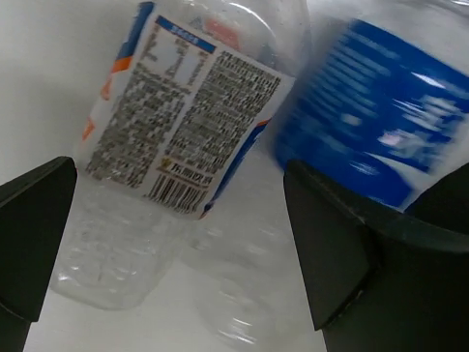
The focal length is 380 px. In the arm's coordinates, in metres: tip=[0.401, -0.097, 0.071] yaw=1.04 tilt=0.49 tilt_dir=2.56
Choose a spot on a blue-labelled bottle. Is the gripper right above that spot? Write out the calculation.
Blue-labelled bottle: pixel (395, 96)
Going straight down, the gripper lands at: (177, 166)
Offset right in the image ≈ 0.081 m
Offset up in the image ≈ 0.029 m
Image right, in the arm's axes = (cos(yaw), sin(yaw)) = (cos(1.04), sin(1.04)) = (0.506, 0.862)
Image up, in the arm's axes = (-sin(yaw), cos(yaw)) = (-0.862, 0.506)
Move = offset right × image right + offset up × image up = 0.081 × (0.506, 0.862) + 0.029 × (-0.862, 0.506) = (0.016, 0.084) m
Target = tip + move = (0.401, -0.097) + (0.016, 0.084) = (0.417, -0.013) m
Length of the move = √(0.016² + 0.084²) = 0.086 m
Lined up (within 0.02 m)? 0.086 ≥ 0.02, so no
